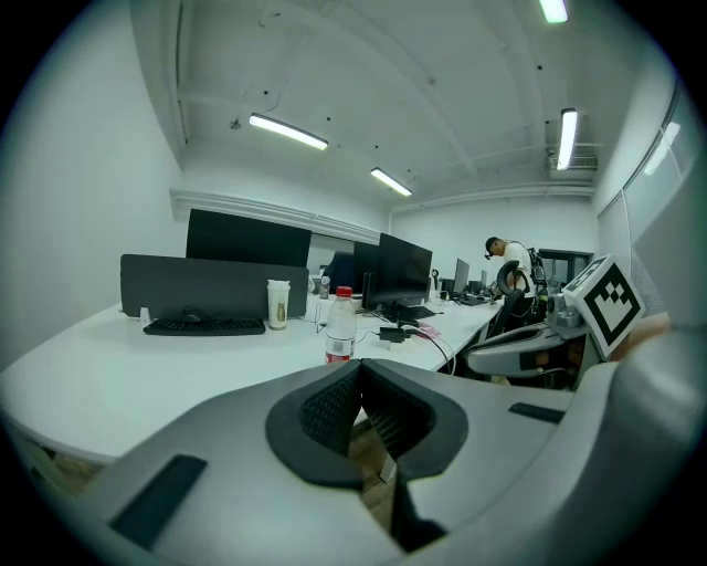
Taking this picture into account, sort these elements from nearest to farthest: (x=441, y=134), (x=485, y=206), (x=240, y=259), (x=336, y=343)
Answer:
(x=336, y=343)
(x=240, y=259)
(x=441, y=134)
(x=485, y=206)

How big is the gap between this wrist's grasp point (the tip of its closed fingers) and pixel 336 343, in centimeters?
23.7

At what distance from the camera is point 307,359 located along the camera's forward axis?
1.478 feet

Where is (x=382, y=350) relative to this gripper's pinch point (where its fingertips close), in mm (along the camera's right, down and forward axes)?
(84, 197, 443)

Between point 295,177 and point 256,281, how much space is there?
3.439 meters

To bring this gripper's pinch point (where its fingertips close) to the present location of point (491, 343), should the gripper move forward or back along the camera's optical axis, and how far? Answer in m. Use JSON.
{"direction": "forward", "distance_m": 0.071}

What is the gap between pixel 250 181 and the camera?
2614 mm

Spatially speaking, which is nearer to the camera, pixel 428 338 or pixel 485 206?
pixel 428 338

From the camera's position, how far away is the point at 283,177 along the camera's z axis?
2.990 m

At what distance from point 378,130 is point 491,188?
2741mm

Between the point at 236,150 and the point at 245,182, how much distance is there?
2.354ft

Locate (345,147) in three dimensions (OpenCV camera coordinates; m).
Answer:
(-0.227, -2.675, 2.867)

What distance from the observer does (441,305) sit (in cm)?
145.7

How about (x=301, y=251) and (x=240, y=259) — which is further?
(x=301, y=251)

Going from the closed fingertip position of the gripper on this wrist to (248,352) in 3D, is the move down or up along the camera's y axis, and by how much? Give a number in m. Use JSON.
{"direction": "down", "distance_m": 0.163}

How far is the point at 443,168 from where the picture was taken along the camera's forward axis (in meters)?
3.183

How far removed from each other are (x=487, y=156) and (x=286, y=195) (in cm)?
420.6

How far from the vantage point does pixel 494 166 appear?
2611 mm

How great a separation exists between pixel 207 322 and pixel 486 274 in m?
3.852

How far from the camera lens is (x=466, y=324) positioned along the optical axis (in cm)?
90.7

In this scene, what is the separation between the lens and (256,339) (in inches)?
20.13

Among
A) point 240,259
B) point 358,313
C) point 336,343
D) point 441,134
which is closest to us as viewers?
point 336,343

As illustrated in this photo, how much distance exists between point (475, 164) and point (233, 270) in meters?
4.517

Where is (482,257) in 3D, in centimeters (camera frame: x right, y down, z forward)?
(280.4, -50.2, 320.2)

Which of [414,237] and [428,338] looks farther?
[414,237]

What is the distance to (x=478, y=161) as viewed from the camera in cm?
266.4

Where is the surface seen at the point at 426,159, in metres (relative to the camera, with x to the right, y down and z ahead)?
(1.546, -2.631, 3.048)
